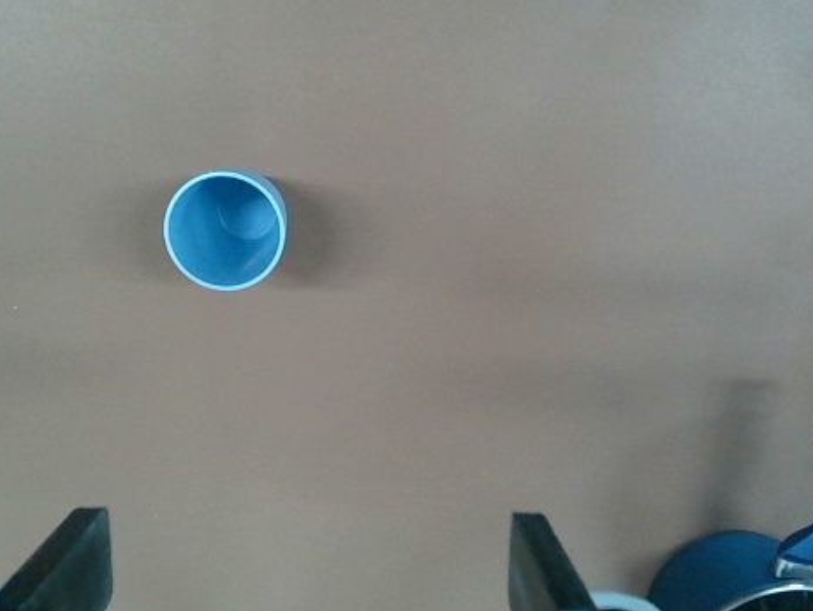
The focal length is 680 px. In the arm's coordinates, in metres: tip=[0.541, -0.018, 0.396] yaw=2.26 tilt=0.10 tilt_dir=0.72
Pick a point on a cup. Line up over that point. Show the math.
Cup: pixel (226, 220)
Spot straight below the gripper: (341, 249)
Gap right in the picture ≈ -0.091 m
Gap up in the picture ≈ 0.025 m
Picture right, in the arm's axes = (cos(yaw), sin(yaw)) = (cos(2.26), sin(2.26)) = (-0.636, 0.772)
Picture up, in the arm's axes = (-sin(yaw), cos(yaw)) = (-0.772, -0.636)
Move = gap right × picture right + gap up × picture up = -0.091 × (-0.636, 0.772) + 0.025 × (-0.772, -0.636) = (0.039, -0.086) m
New position = tip + move = (0.541, -0.018) + (0.039, -0.086) = (0.580, -0.104) m
Distance to move = √(0.039² + (-0.086)²) = 0.094 m
Lined up before the move (within 0.02 m)? 0.094 ≥ 0.02, so no
